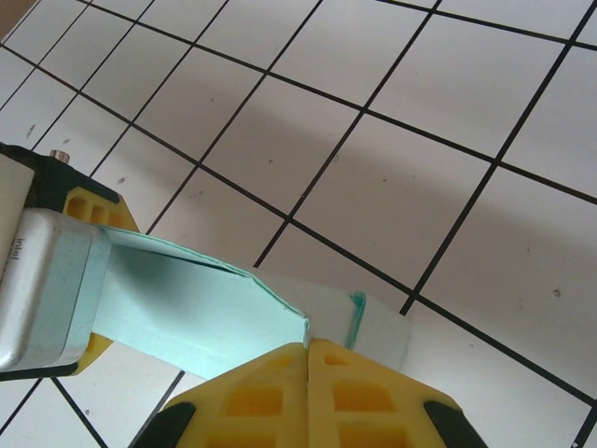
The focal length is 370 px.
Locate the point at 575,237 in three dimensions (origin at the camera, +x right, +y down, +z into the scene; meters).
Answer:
(0.156, 0.005, 0.206)

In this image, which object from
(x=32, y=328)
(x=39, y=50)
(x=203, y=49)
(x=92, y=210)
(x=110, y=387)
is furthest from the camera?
(x=39, y=50)

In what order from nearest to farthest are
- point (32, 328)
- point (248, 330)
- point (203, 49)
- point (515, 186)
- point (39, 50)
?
point (32, 328), point (248, 330), point (515, 186), point (203, 49), point (39, 50)

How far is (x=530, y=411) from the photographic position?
0.609ft

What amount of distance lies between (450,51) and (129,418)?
1.141 ft

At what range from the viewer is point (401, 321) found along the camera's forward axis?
8.58 inches

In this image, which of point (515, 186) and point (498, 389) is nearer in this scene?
point (498, 389)

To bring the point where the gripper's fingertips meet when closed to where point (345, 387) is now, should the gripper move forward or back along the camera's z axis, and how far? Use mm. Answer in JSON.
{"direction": "back", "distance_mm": 22}

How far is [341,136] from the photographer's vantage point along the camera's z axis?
275 millimetres

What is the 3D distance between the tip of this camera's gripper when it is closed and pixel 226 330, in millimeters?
47

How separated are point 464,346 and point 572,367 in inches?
2.01

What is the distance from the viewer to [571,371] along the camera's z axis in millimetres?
186

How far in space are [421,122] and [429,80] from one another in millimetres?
36

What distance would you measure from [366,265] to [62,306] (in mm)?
175

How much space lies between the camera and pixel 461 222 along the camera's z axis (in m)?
0.23

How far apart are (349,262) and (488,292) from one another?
83mm

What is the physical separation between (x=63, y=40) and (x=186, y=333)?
467 mm

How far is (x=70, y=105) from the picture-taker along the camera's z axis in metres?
0.39

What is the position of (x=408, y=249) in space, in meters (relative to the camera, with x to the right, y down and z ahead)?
(0.069, 0.014, 0.232)

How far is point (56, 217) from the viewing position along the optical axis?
9.9 cm

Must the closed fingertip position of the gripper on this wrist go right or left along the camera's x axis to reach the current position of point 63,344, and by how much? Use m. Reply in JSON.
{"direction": "left", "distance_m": 0.067}

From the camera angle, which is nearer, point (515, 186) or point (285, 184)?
point (515, 186)

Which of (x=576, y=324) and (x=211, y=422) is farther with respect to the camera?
(x=576, y=324)

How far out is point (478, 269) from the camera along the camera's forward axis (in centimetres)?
21.6

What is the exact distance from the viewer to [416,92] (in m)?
0.27

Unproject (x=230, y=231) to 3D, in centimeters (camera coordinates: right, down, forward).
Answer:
(-5.0, 0.3, 27.7)

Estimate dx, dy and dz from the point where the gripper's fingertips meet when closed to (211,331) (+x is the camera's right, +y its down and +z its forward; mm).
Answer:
(-34, 3, 41)
